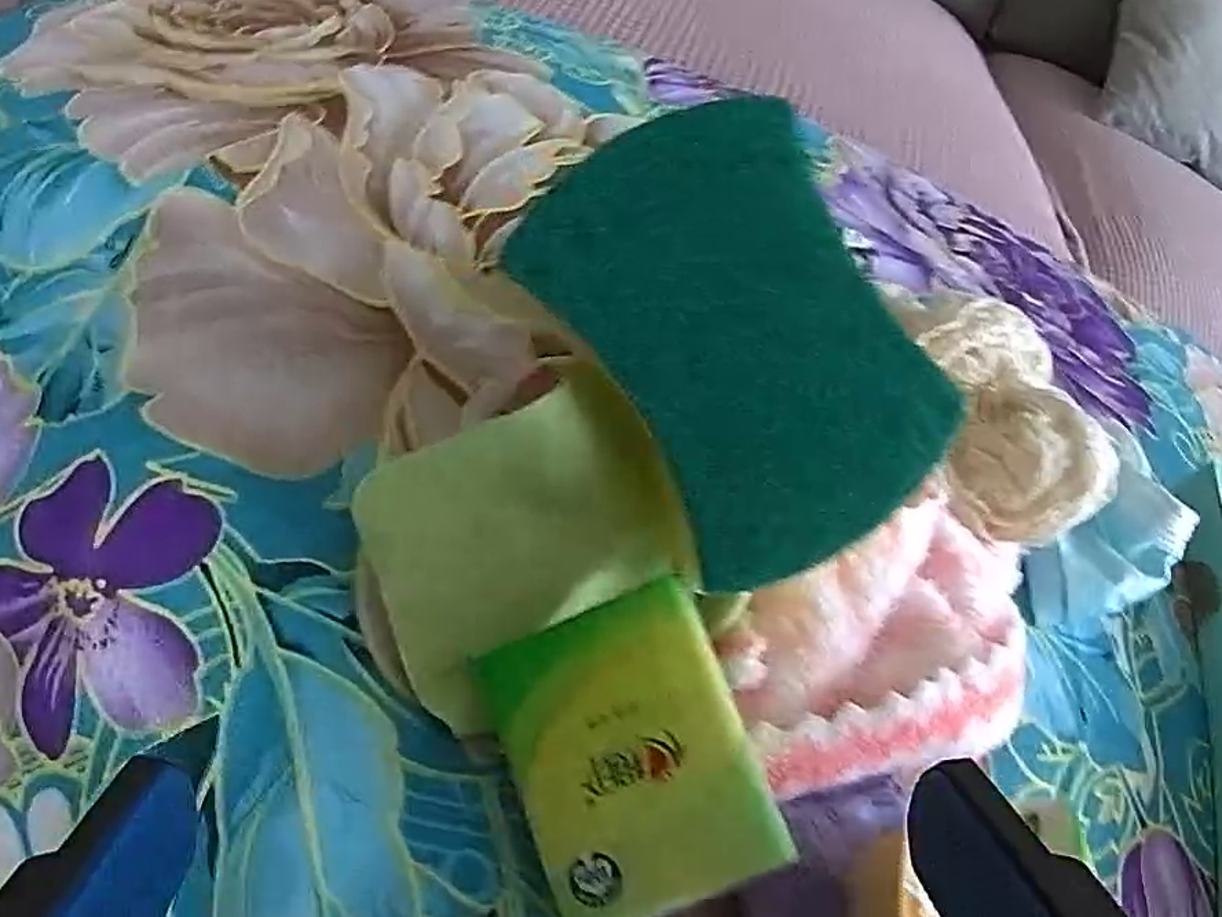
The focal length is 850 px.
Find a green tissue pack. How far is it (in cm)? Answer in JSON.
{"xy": [646, 797], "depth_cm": 15.2}
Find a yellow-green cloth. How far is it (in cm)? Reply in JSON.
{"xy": [547, 512], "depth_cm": 18.1}
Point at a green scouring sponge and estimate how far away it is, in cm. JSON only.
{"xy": [691, 251], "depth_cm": 15.9}
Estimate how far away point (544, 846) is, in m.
0.156
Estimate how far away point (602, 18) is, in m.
0.413
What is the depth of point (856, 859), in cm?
14.5
